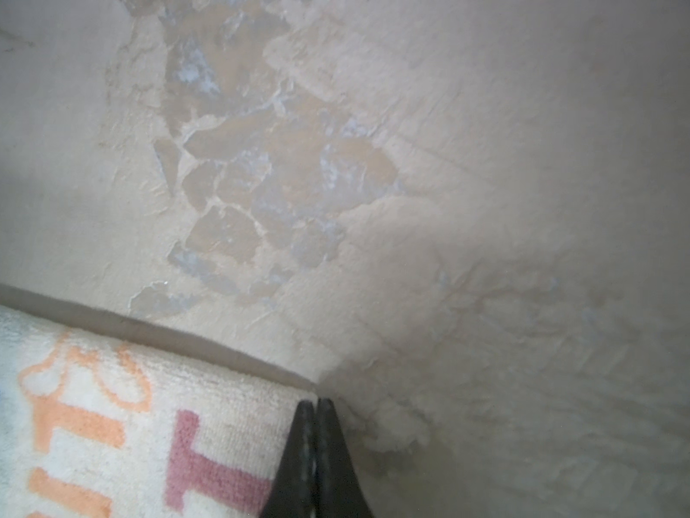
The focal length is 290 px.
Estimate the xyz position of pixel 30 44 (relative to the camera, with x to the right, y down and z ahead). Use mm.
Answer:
(-155, -99, 126)

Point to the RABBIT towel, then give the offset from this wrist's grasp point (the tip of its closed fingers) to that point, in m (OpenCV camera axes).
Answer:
[84,426], offset (-0.091, 0.012, 0.010)

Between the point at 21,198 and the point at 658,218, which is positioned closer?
the point at 658,218

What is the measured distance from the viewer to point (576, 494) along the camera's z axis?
3.58 inches

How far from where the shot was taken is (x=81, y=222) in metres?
0.117

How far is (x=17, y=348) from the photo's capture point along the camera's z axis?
0.111 m

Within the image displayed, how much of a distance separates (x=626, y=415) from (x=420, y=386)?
0.178ft

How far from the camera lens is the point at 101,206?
116 millimetres

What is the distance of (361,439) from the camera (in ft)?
0.323

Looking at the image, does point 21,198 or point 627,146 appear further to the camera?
point 21,198

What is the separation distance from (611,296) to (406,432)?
70mm

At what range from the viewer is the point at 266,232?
0.106 meters

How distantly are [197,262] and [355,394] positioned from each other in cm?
7.4

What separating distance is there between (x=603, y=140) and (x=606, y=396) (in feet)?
0.226

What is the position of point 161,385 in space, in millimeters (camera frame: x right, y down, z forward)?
(-69, 44, 103)

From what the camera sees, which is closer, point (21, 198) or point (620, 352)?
point (620, 352)

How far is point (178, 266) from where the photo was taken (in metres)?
0.110

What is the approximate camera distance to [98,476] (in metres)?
0.104
